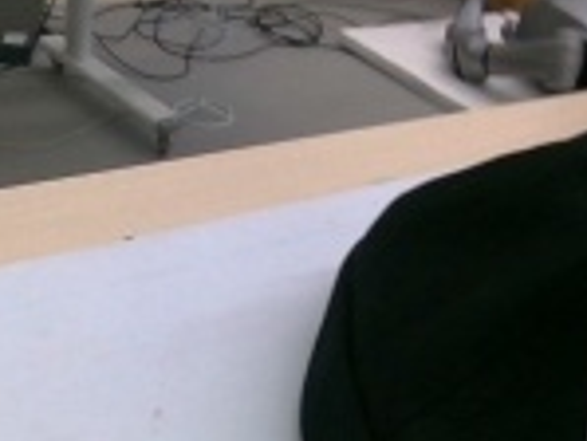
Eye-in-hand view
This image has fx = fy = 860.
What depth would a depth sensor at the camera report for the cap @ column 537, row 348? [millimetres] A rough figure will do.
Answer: about 213 millimetres
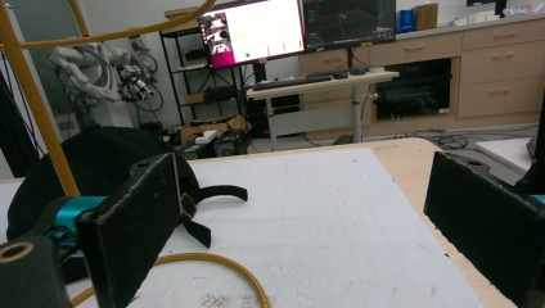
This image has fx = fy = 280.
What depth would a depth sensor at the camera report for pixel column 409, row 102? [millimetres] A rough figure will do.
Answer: about 2322 millimetres
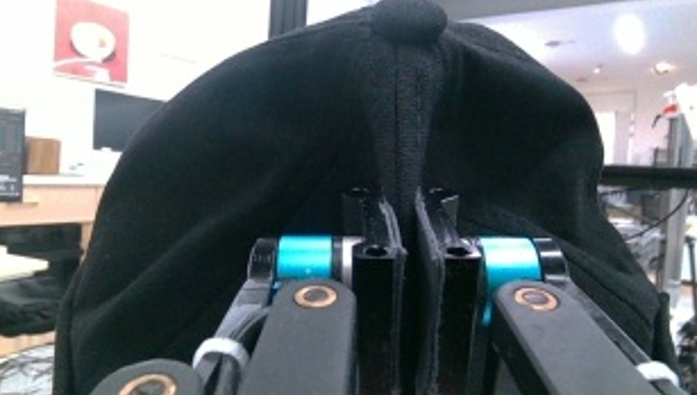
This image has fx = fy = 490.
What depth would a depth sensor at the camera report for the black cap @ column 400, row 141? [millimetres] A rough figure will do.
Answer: about 112 millimetres
